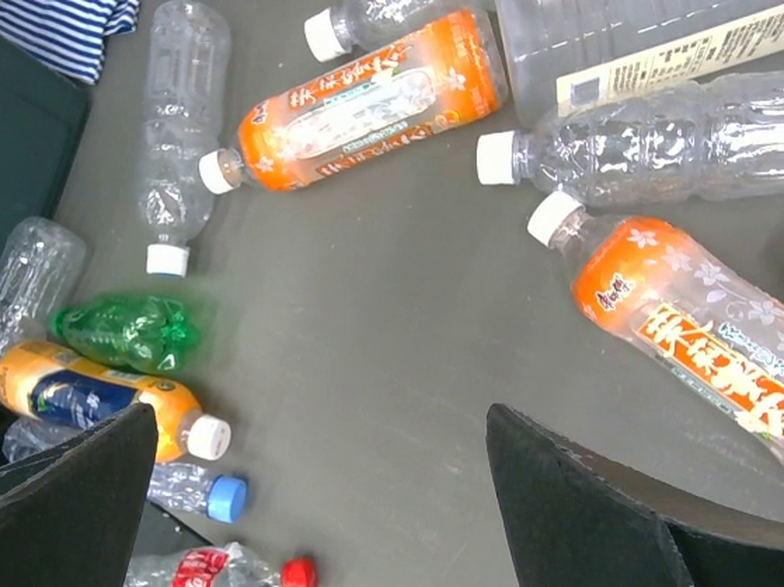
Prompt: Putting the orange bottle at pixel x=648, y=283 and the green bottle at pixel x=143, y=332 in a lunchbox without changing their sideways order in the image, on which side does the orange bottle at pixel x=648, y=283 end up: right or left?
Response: right

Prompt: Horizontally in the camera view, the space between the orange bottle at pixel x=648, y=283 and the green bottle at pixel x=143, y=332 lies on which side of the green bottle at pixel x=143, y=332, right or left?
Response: right

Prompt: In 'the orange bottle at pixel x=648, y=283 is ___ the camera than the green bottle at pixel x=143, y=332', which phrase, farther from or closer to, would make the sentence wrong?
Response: farther from

